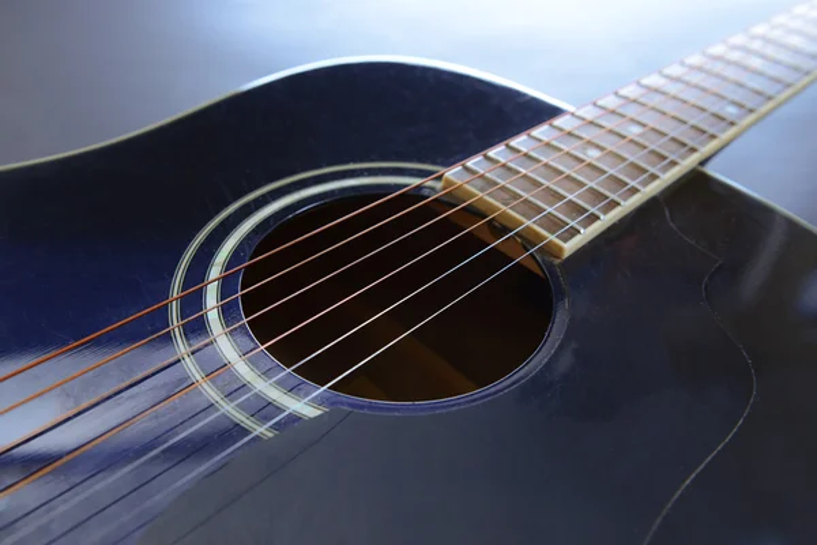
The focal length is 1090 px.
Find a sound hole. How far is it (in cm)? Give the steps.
Position in the image: (426, 348)
Edge pixels: (241, 288), (549, 315)
Apparent size = sqrt((549 - 241)^2 + (315 - 288)^2) = 309 px
Actual size ≈ 11.2 cm
Distance from the camera = focal length * actual size / apparent size = 1090 * 11.2 / 309 = 39.5 cm
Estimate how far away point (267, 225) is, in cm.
33.7
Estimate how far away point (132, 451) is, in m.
0.273
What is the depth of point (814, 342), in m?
0.312
